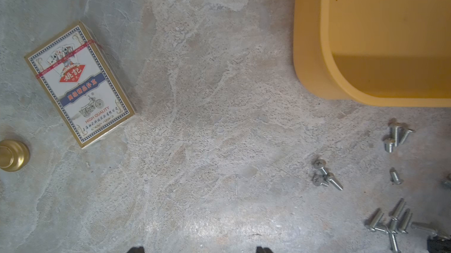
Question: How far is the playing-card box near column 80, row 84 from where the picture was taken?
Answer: 0.172 metres

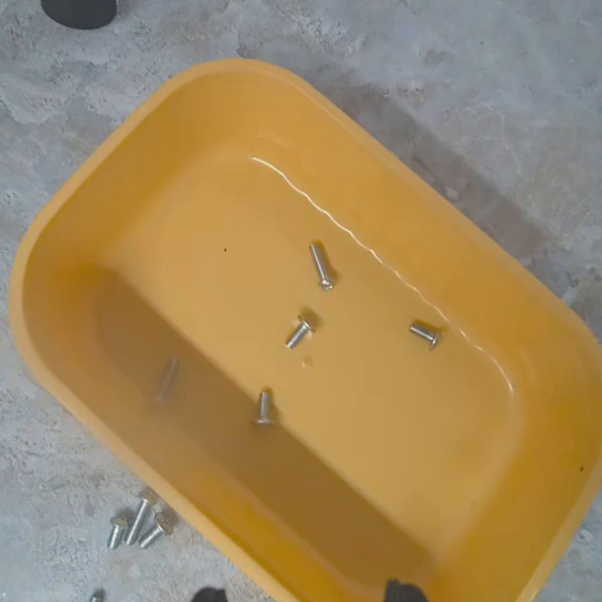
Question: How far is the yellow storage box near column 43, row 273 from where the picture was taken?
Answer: 0.251 metres

